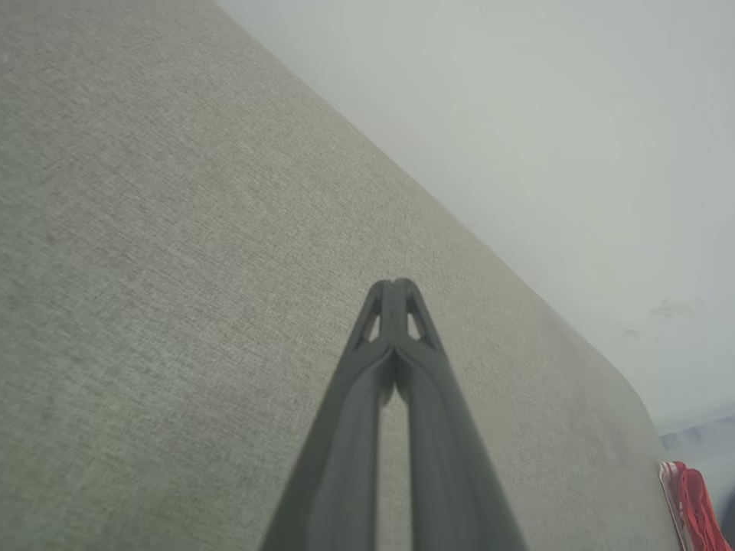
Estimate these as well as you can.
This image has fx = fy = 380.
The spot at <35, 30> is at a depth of 22.3 centimetres.
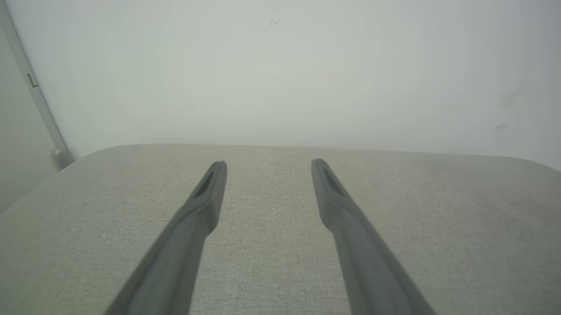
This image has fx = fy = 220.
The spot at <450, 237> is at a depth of 26.8 centimetres.
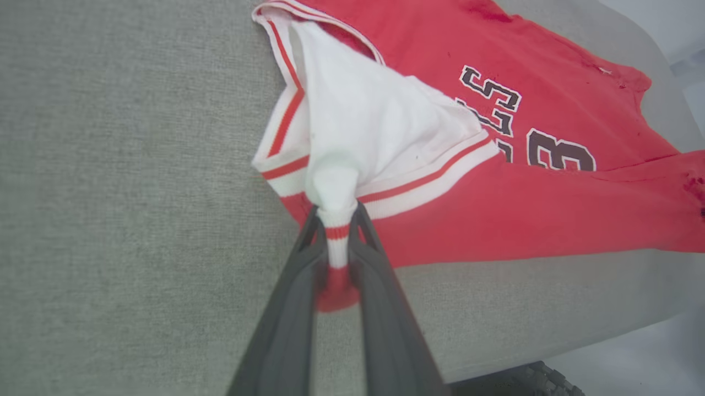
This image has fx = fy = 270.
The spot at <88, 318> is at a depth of 12.6 centimetres.
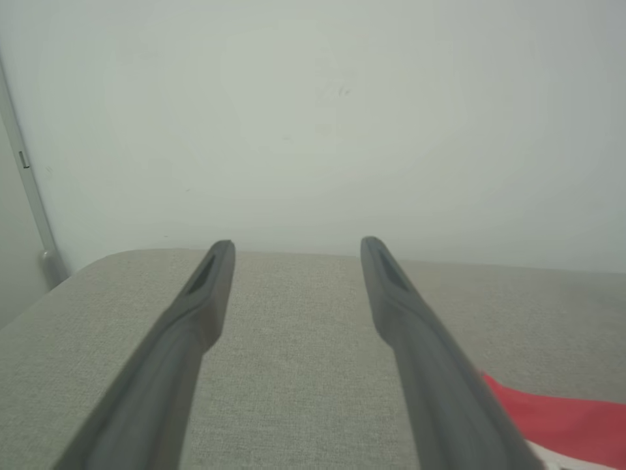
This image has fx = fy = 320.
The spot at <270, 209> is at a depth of 71.1 centimetres.
